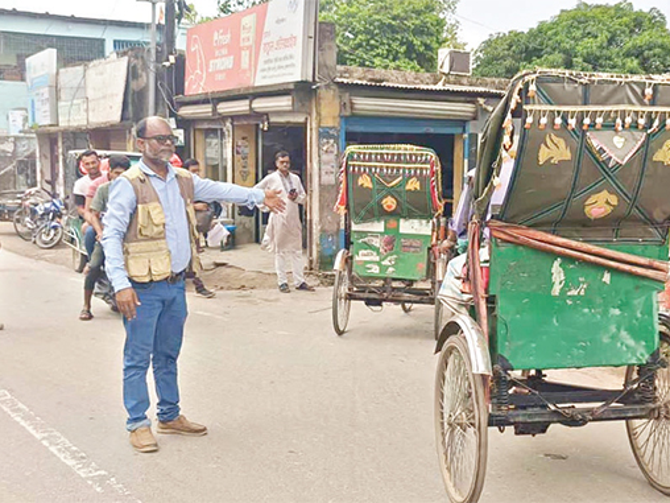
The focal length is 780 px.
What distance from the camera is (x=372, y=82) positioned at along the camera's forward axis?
1180 cm

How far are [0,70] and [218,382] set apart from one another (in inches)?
1163

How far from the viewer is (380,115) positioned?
1199 centimetres

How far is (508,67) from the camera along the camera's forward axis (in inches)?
978

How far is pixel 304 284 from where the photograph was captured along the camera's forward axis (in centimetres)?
1066

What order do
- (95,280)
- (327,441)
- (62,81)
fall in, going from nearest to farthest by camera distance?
(327,441) → (95,280) → (62,81)

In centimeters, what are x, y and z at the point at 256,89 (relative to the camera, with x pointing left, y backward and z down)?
(130, -1293, -269)

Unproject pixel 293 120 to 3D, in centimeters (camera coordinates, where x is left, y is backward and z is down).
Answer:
(67, -1252, -210)

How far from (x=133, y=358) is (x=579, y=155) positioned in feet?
8.97

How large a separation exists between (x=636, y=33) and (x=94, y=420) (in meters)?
23.0

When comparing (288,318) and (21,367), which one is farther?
(288,318)

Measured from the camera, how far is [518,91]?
3465 mm

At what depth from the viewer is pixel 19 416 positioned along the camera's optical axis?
5219 millimetres

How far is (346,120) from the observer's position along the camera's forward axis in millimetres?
11938

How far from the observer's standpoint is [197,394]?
5.80 metres

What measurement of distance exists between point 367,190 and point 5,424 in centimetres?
407

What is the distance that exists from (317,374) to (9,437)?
2438 mm

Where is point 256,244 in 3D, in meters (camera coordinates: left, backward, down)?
(1.52, -15.07, -0.13)

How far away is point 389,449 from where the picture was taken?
15.2 feet

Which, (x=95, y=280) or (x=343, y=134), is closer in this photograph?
(x=95, y=280)

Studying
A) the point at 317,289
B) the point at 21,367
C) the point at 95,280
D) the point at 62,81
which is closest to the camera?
the point at 21,367

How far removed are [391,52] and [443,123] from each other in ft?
40.8

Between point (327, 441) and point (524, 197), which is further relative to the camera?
point (327, 441)
